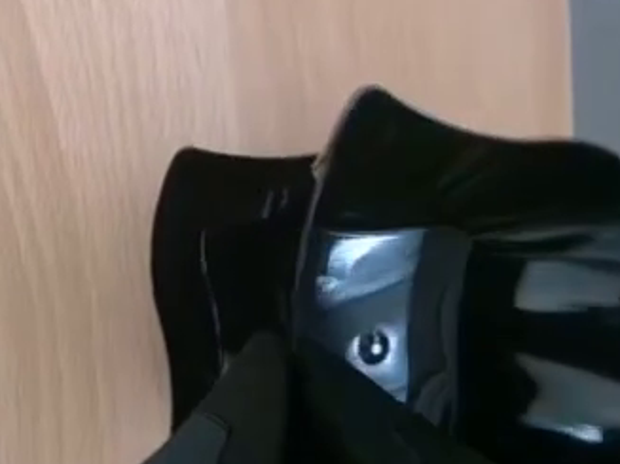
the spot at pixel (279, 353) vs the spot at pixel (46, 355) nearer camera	spot at pixel (279, 353)
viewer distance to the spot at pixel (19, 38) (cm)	16.9
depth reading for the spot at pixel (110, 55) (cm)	17.6
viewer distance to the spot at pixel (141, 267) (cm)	18.0
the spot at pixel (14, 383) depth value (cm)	17.1
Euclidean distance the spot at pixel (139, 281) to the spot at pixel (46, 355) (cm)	3.5
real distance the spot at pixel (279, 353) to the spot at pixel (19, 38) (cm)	13.0
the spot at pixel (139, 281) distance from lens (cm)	18.0
